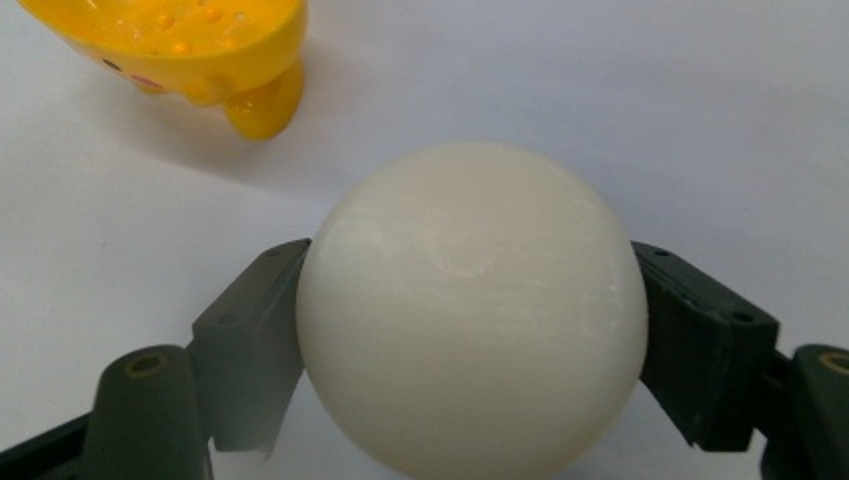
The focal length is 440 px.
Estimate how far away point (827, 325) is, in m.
0.142
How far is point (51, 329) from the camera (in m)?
0.170
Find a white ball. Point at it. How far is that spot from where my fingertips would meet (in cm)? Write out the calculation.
Where the fingertips would meet: at (458, 265), depth ≈ 11.2 cm
White ball: at (473, 315), depth ≈ 7.1 cm
Ahead = object depth - fingertip depth = 7.1 - 11.2 = -4.1 cm
Right of the fingertips ≈ -0.1 cm
Down from the fingertips ≈ 0.6 cm
Straight-line distance = √(ahead² + right² + down²) = √((-4.1)² + (-0.1)² + 0.6²) = 4.1 cm
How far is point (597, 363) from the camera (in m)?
0.071
